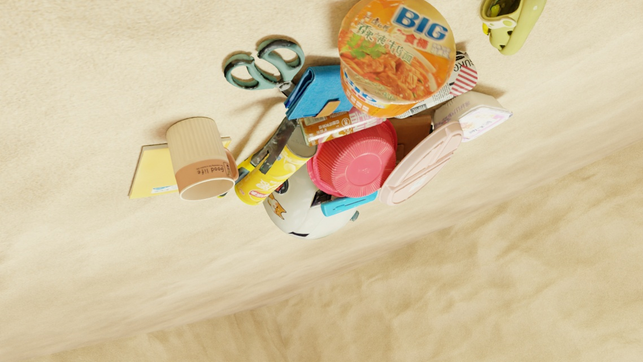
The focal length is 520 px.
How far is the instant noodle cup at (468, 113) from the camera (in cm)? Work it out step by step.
Endpoints: (434, 129), (491, 96)
Physical size ≈ 14.5 cm
Apparent size = √((491 − 434)² + (129 − 96)²) = 66 px
Distance from the camera = focal length × physical size ÷ apparent size = 520 × 14.5 ÷ 66 = 114.2 cm
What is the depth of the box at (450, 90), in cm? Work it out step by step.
Endpoints: (465, 52), (403, 118)
Physical size ≈ 15.4 cm
Apparent size = √((465 − 403)² + (118 − 52)²) = 91 px
Distance from the camera = focal length × physical size ÷ apparent size = 520 × 15.4 ÷ 91 = 88.0 cm
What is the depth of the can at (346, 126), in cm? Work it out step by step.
Endpoints: (305, 142), (386, 119)
Physical size ≈ 14.7 cm
Apparent size = √((386 − 305)² + (142 − 119)²) = 84 px
Distance from the camera = focal length × physical size ÷ apparent size = 520 × 14.7 ÷ 84 = 91.0 cm
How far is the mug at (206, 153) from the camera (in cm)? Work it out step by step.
Endpoints: (191, 117), (211, 198)
Physical size ≈ 13.0 cm
Apparent size = √((211 − 191)² + (198 − 117)²) = 83 px
Distance from the camera = focal length × physical size ÷ apparent size = 520 × 13.0 ÷ 83 = 81.4 cm
